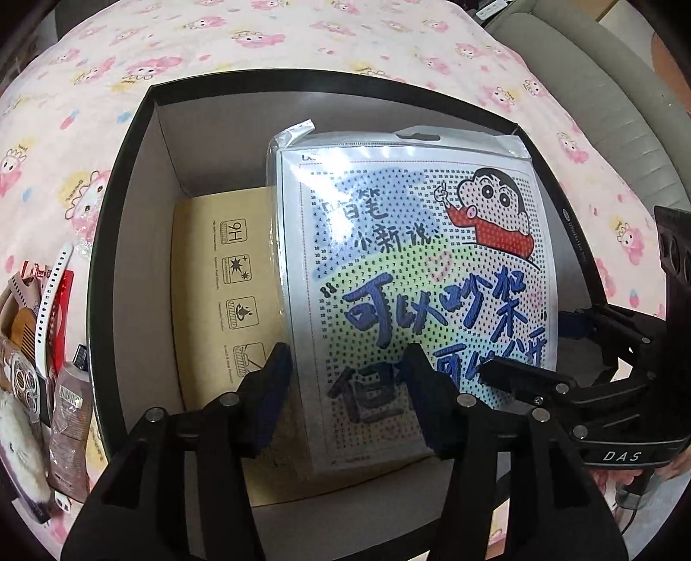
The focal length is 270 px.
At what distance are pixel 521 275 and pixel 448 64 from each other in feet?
1.748

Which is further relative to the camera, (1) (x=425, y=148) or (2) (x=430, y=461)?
(2) (x=430, y=461)

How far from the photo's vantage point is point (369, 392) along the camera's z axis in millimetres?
112

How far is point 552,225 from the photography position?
0.579 feet

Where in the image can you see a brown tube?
(71, 423)

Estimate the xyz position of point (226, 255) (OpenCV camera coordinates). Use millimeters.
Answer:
(-75, -18, 160)

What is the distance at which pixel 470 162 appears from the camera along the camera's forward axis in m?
0.120

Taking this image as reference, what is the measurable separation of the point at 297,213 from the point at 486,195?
97mm

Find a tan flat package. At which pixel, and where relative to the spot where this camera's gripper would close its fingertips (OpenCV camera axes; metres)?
(216,301), offset (-0.077, -0.023, 0.019)

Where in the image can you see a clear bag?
[414,267]

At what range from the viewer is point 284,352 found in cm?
10.6

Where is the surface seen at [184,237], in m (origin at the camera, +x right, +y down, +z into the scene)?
(-0.108, -0.031, 0.155)

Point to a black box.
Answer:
(112,241)

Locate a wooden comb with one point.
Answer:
(21, 328)

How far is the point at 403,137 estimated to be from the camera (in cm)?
11.6

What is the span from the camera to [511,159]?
12.2 centimetres

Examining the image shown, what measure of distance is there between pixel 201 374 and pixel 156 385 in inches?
1.46

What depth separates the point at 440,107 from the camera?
0.160 metres

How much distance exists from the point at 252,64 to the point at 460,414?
383mm

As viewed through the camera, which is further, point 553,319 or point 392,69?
point 392,69

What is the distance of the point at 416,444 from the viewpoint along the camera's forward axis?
0.368 ft

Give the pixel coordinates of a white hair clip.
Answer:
[46,310]
